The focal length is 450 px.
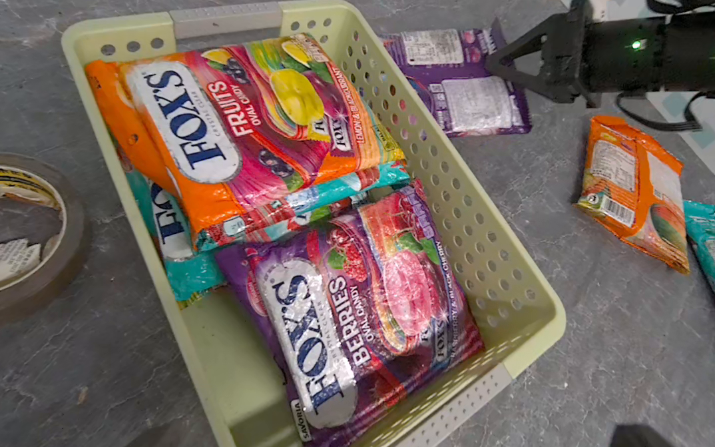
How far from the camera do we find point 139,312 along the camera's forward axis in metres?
0.293

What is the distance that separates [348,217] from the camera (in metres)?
0.299

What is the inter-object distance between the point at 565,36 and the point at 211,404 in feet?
1.194

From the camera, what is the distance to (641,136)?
20.51 inches

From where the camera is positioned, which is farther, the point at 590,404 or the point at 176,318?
the point at 590,404

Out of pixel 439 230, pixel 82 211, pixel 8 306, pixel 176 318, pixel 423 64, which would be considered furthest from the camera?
pixel 423 64

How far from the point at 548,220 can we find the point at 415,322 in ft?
0.700

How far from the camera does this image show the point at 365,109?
0.322 meters

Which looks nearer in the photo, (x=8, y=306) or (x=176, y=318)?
(x=176, y=318)

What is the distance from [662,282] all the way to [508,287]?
0.243 m

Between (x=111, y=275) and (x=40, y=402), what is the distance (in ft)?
0.240

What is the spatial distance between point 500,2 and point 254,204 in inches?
20.88

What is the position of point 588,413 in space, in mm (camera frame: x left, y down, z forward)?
(-182, 139, 345)

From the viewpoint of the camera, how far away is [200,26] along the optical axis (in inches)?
12.39

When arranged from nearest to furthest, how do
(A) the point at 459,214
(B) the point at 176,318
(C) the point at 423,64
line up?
(B) the point at 176,318 → (A) the point at 459,214 → (C) the point at 423,64

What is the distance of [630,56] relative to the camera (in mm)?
344

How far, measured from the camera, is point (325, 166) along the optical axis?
285mm

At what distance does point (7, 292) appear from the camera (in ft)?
0.859

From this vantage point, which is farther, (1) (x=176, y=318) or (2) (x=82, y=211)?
(2) (x=82, y=211)

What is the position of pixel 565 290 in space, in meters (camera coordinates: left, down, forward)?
(-0.191, 0.057, 0.399)

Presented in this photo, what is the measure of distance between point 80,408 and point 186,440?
5.9 cm

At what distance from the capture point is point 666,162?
514mm

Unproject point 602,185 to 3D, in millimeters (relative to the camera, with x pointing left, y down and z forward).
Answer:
(-259, -38, 451)
